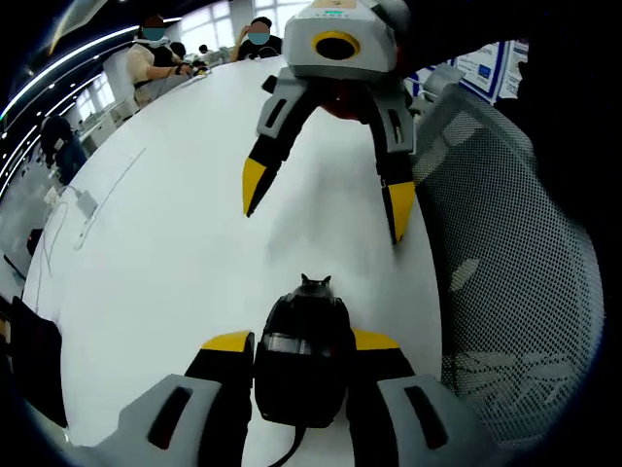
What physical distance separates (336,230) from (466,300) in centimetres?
16.3

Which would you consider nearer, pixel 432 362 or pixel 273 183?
pixel 432 362

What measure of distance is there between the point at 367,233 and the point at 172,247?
22.4cm

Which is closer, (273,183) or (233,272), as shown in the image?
(233,272)

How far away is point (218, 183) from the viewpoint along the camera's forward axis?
26.3 cm

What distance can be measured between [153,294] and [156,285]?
1.1cm

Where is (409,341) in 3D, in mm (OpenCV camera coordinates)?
(91, 92, 147)

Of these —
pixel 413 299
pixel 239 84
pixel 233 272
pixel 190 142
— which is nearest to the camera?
pixel 413 299

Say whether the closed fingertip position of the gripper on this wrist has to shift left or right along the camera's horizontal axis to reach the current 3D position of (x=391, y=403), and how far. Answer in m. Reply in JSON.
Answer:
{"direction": "right", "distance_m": 0.024}

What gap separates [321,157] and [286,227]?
13.3 centimetres

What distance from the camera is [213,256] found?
200mm

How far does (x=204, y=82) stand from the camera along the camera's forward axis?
770 millimetres

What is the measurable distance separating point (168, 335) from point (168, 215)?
161 mm

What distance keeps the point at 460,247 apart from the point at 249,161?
23.7cm

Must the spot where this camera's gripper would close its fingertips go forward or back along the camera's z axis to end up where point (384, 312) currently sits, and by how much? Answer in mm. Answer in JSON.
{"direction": "forward", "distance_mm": 48}

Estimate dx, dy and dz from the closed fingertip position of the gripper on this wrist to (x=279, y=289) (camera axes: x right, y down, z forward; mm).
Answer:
(-27, -11, 64)

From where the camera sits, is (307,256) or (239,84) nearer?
(307,256)

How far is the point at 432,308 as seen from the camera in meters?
0.161

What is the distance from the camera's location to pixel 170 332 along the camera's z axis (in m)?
0.154

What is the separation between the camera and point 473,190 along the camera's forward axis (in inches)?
6.97

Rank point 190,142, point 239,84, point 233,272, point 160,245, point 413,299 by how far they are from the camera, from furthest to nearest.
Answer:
point 239,84 → point 190,142 → point 160,245 → point 233,272 → point 413,299

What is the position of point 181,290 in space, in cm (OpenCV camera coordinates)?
(-12.8, 5.6, 17.9)

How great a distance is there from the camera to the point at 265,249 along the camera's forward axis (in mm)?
203

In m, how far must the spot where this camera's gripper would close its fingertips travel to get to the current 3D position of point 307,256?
0.091

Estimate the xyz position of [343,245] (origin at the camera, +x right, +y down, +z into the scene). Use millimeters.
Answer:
(38, 9, 203)

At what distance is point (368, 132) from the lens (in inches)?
12.88

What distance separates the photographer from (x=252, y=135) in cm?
33.3
